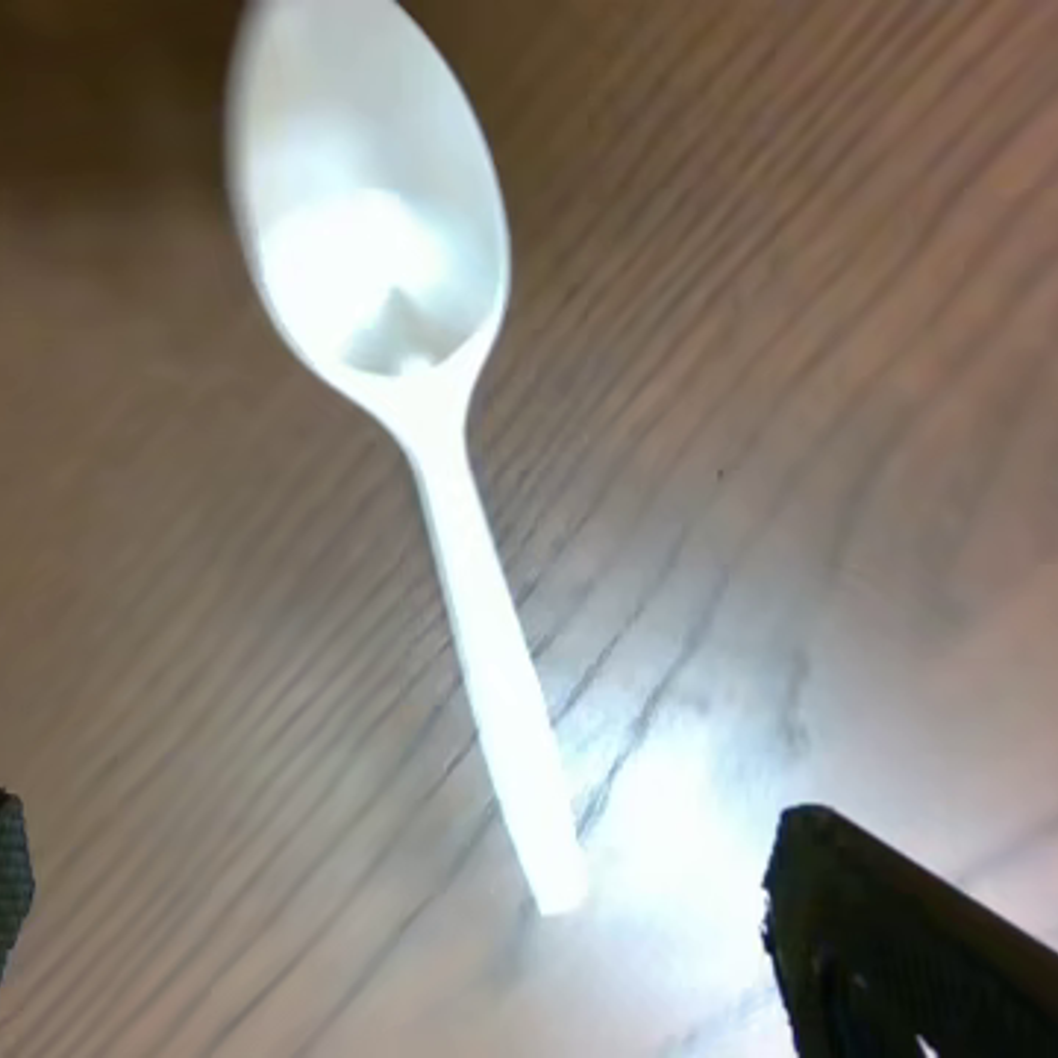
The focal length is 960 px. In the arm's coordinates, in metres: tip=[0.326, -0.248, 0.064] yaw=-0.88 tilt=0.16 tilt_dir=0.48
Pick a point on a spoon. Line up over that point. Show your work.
Spoon: at (362, 180)
Spot straight below the gripper: (378, 613)
Error right in the image ≈ -0.003 m
Error up in the image ≈ 0.070 m
Image right, in the arm's axes = (cos(yaw), sin(yaw)) = (cos(-0.88), sin(-0.88)) = (0.637, -0.771)
Image up, in the arm's axes = (-sin(yaw), cos(yaw)) = (0.771, 0.637)
Move = error right * image right + error up * image up = -0.003 * (0.637, -0.771) + 0.070 * (0.771, 0.637) = (0.052, 0.047) m
Target = tip + move = (0.326, -0.248) + (0.052, 0.047) = (0.378, -0.201) m
Distance to move = sqrt(0.052^2 + 0.047^2) = 0.070 m
Lined up already (within 0.02 m)? 0.070 >= 0.02, so no
